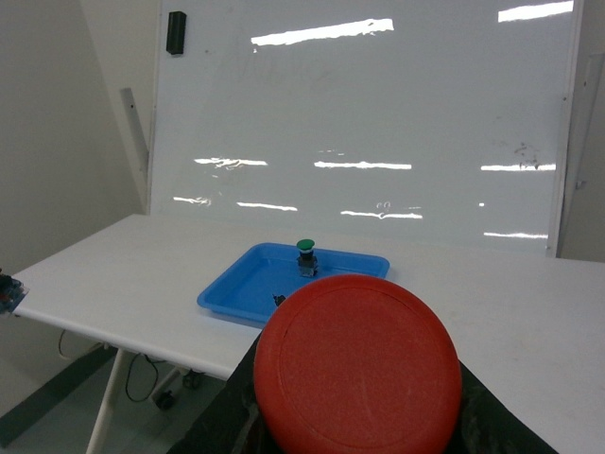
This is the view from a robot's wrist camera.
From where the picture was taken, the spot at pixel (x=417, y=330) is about 7.1 centimeters away.
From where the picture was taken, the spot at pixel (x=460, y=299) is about 71.3 centimeters away.
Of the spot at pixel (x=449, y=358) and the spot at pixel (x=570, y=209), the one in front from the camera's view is the spot at pixel (x=449, y=358).
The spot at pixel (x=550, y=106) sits 81.5 centimeters from the camera.
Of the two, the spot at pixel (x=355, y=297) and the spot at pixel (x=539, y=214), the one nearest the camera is the spot at pixel (x=355, y=297).
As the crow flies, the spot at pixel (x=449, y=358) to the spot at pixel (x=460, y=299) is 70.3 centimeters.
